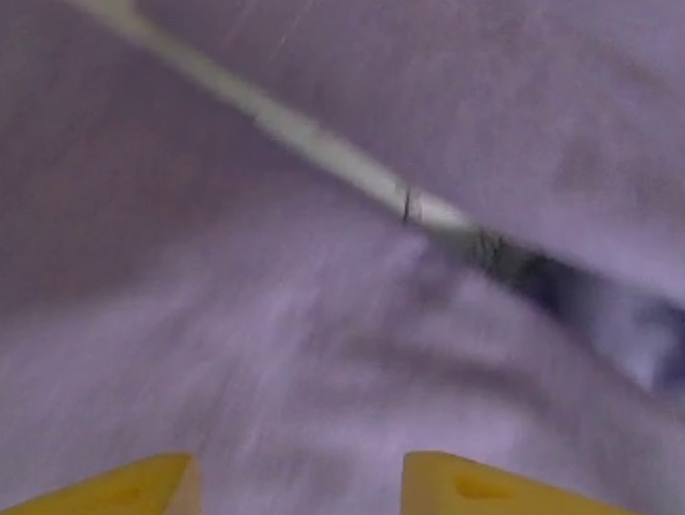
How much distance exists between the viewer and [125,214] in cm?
11.7

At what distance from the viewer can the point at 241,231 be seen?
12.2cm

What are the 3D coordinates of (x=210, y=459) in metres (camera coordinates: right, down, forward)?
(-0.023, 0.035, 0.129)

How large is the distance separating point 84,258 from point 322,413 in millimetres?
49

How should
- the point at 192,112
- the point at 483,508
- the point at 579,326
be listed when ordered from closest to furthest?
the point at 483,508, the point at 192,112, the point at 579,326

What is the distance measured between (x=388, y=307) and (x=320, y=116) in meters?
0.035

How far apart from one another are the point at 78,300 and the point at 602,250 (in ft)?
0.295

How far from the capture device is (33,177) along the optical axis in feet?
0.369

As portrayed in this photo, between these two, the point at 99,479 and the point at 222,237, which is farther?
the point at 222,237

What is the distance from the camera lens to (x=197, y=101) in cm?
11.5

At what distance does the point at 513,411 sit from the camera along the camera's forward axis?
0.137 metres

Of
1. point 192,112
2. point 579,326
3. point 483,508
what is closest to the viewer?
point 483,508

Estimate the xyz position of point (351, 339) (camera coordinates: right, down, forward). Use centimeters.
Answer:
(0.1, 1.4, 13.0)

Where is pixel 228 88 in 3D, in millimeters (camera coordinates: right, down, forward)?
(-18, -27, 116)

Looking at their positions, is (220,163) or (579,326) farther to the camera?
(579,326)

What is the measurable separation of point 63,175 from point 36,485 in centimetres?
5.3

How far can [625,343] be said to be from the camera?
0.141m

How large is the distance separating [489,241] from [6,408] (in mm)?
87

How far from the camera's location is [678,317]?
141mm

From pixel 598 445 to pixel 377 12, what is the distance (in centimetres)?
8.6

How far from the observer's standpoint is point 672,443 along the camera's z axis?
5.52 inches

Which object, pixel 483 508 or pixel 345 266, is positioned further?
pixel 345 266

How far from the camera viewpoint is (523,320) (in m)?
0.136
